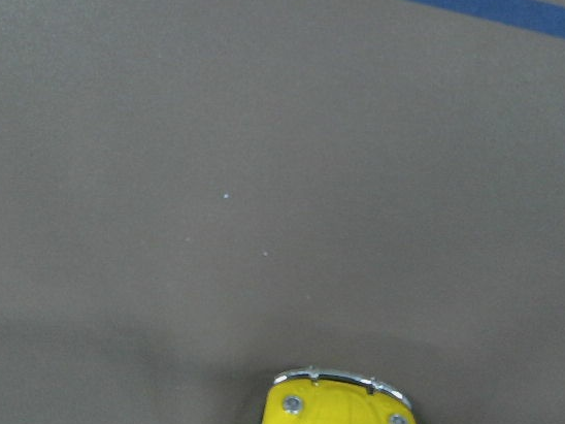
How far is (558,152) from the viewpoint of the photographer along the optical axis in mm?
160

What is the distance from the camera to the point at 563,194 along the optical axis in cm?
16.2

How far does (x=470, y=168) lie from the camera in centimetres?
15.9

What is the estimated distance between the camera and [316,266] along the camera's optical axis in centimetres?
15.9

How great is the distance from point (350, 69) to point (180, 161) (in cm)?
6.2

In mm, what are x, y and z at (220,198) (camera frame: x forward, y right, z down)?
(156, -20, -4)

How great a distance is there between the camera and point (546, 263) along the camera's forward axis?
16.3 centimetres

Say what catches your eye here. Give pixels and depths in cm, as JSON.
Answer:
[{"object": "car", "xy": [338, 416], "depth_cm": 14.3}]

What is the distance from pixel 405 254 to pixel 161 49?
0.341ft

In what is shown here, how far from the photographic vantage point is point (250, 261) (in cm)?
15.8

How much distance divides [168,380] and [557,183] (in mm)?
145

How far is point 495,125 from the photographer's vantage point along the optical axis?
0.16 metres

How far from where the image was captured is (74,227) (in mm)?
154

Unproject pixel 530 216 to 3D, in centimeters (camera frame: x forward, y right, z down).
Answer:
(16.2, 8.2, 0.1)

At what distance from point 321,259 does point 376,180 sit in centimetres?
3.2
